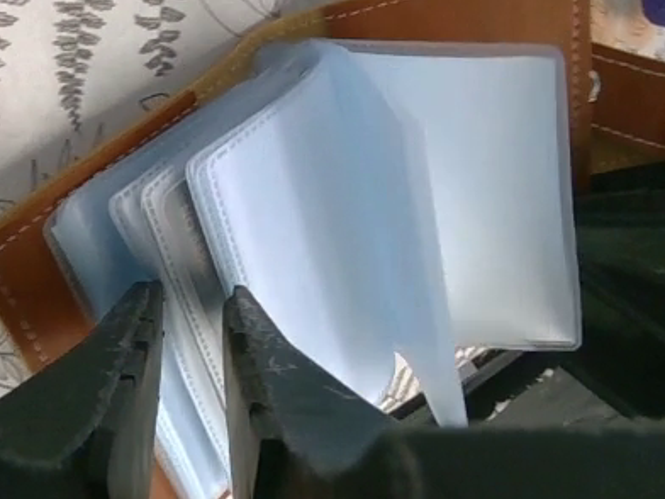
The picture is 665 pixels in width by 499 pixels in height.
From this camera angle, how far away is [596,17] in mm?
276

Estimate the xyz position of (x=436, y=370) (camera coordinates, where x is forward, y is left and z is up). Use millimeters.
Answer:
(175, -23, -27)

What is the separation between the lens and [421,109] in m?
0.16

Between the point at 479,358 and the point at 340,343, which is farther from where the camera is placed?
the point at 479,358

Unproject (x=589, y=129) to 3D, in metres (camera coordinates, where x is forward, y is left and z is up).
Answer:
(0.195, -0.063, 0.030)

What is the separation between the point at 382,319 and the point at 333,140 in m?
0.05

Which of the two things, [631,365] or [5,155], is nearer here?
[5,155]

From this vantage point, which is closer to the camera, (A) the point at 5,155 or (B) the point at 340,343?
(A) the point at 5,155

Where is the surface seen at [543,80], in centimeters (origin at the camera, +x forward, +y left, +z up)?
(15.2, -4.1, 3.4)

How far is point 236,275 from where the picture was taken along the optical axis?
0.472 feet

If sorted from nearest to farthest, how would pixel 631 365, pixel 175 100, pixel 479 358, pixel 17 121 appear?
pixel 17 121 → pixel 175 100 → pixel 631 365 → pixel 479 358

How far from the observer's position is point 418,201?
0.530ft

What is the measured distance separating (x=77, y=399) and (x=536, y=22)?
5.30 inches

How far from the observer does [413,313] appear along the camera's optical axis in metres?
0.17

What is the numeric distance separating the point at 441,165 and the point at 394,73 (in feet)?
0.07

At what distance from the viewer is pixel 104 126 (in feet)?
0.48

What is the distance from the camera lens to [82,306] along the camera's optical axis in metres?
0.14

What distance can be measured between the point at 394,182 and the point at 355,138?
1.3cm

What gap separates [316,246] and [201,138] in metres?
0.04

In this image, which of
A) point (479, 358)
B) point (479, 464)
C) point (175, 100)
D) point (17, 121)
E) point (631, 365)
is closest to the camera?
point (479, 464)

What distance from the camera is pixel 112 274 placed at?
141 millimetres

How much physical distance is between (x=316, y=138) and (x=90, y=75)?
0.157 feet

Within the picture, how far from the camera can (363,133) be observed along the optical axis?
0.519 feet
